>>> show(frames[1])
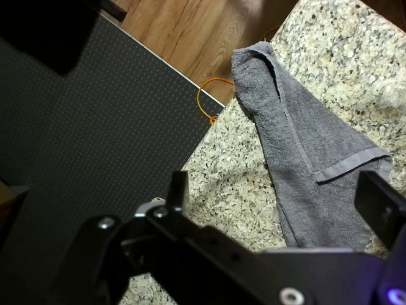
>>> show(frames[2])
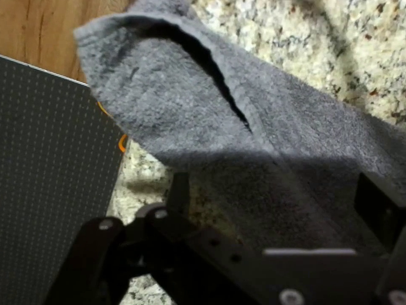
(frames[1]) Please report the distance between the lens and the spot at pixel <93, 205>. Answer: About 186.8 cm.
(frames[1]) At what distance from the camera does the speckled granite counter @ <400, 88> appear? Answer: About 50.5 cm.
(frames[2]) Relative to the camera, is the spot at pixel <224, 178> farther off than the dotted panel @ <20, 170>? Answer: No.
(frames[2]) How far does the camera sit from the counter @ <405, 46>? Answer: About 22.8 cm.
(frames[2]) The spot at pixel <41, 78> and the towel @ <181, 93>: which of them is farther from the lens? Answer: The spot at pixel <41, 78>.
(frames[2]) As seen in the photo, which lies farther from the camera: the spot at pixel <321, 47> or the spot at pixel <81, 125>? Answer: The spot at pixel <81, 125>.
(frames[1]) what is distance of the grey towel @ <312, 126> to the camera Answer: About 53.1 cm.
